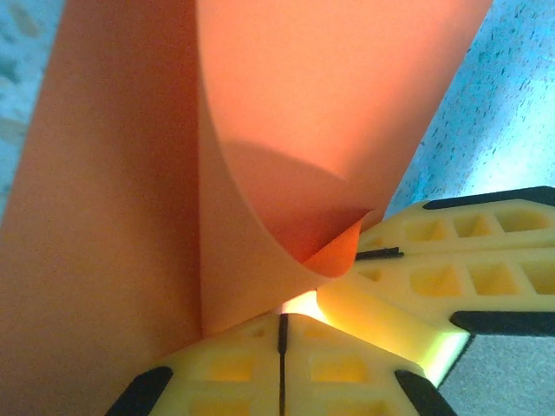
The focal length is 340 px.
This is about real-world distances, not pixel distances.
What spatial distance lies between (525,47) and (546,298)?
0.121m

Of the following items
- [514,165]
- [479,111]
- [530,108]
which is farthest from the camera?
[514,165]

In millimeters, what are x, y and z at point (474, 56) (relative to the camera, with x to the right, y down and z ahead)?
(65, -49, 109)

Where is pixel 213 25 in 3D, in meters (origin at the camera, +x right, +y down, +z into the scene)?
(-0.009, -0.026, 0.048)

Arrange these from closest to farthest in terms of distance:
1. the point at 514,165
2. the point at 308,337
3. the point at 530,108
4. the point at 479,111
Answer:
the point at 308,337
the point at 479,111
the point at 530,108
the point at 514,165

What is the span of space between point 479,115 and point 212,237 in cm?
12.6

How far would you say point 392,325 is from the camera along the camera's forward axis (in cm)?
7.5

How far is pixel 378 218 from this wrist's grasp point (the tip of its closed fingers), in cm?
4.7

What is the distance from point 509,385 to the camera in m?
0.066

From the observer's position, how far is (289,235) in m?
0.081

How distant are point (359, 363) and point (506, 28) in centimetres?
12.4

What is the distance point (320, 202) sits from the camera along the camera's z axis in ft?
0.276

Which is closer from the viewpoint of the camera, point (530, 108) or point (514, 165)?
point (530, 108)

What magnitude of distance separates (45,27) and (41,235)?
0.025 meters

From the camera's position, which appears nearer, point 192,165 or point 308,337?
point 192,165

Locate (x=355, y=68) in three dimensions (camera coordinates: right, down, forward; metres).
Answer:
(0.017, -0.030, 0.072)

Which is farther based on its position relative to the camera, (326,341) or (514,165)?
(514,165)

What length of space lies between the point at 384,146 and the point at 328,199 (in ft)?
0.077

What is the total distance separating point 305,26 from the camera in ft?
0.193

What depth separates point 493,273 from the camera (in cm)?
7.7

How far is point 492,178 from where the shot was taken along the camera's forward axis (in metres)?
0.189

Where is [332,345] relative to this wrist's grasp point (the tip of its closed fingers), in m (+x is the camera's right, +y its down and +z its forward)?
(0.011, -0.005, -0.021)

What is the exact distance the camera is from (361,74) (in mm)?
74

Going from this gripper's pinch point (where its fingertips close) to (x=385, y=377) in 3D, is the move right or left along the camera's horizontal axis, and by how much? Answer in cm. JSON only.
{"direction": "right", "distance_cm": 1.8}

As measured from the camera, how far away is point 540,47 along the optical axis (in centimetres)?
15.0

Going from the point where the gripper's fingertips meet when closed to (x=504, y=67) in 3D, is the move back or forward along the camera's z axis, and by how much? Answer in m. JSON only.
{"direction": "forward", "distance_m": 0.038}
